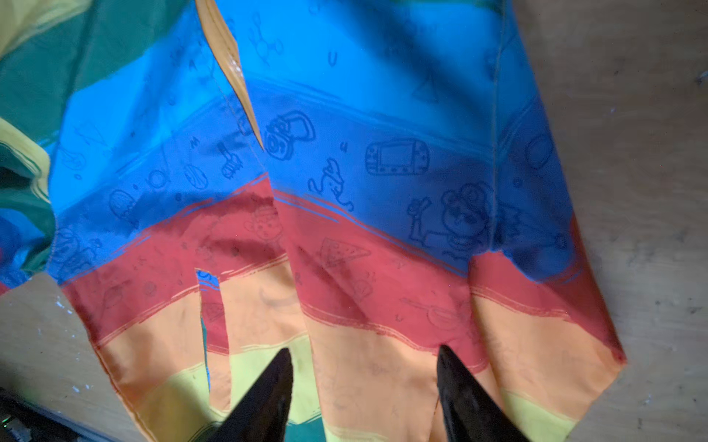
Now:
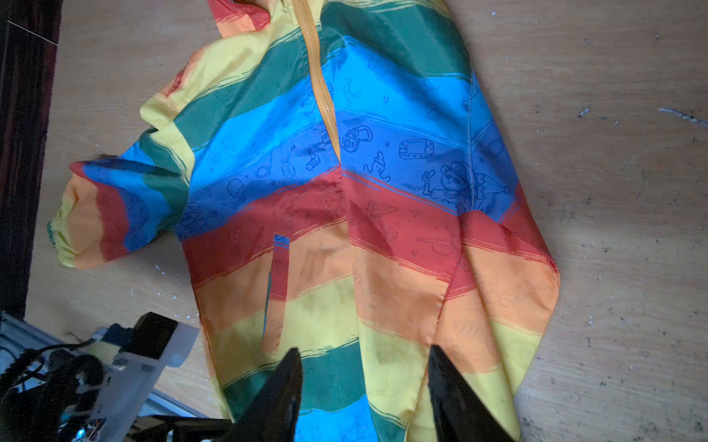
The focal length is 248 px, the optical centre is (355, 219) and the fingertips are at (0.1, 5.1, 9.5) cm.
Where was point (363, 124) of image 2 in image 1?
[295, 109]
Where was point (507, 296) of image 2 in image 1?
[535, 371]
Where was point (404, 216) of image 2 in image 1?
[381, 264]
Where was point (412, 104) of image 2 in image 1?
[386, 66]
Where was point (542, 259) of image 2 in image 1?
[598, 334]
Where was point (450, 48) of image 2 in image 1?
out of view
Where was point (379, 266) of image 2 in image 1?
[346, 344]
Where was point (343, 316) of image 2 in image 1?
[304, 386]
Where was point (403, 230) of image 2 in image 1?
[381, 284]
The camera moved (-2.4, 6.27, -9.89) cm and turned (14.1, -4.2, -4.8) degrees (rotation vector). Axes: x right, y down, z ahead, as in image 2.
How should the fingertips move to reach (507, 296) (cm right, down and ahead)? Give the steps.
Same point in image 1: (535, 371)
Lens distortion: small
Corrected for the turn = (535, 371) rotated by (-14.1, 4.2, 4.8) degrees = (592, 510)
Shift in y = 510 − 296 = 214 px
Pixels from centre = 510 − 219 = 291 px
Depth = (focal length × move down − pixels from centre × move ahead) / shift = (248 × 6.27 − 291 × (-9.89)) / 214 = (1554.96 − (-2877.99)) / 214 = 4432.95 / 214 = 20.7 cm
Right of the camera ≈ 12.7 cm
Down from the camera ≈ 6.0 cm
Offset = (right, down, depth) − fingertips = (12.7, 6.0, 20.7) − (0.1, 5.1, 9.5) = (12.6, 0.9, 11.2) cm
Would closing now pinch that exact spot? no
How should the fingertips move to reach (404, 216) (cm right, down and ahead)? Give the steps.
Same point in image 1: (381, 264)
Lens distortion: small
Corrected for the turn = (381, 264) rotated by (-14.1, 4.2, 4.8) degrees = (396, 335)
Shift in y = 335 − 216 = 119 px
Pixels from centre = 335 − 219 = 116 px
Depth = (focal length × move down − pixels from centre × move ahead) / shift = (248 × 6.27 − 116 × (-9.89)) / 119 = (1554.96 − (-1147.24)) / 119 = 2702.2 / 119 = 22.7 cm
Right of the camera = (x − centre x) × depth / focal length = (404 − 355) × 22.7 / 248 = 4.5 cm
Down from the camera = (y − centre y) × depth / focal length = (216 − 219) × 22.7 / 248 = -0.3 cm
Offset = (right, down, depth) − fingertips = (4.5, -0.3, 22.7) − (0.1, 5.1, 9.5) = (4.4, -5.4, 13.2) cm
Would closing now pinch that exact spot? no
